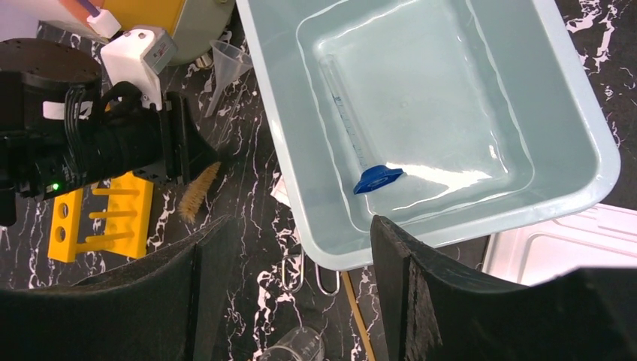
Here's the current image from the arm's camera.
Prompt: Sideways move to line up with the teal bin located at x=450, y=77, please. (in cm)
Response: right 15.5

Prompt: How far does the hand have to reach forward to get level with the teal bin? (in cm) Number only.
Response: 23.5

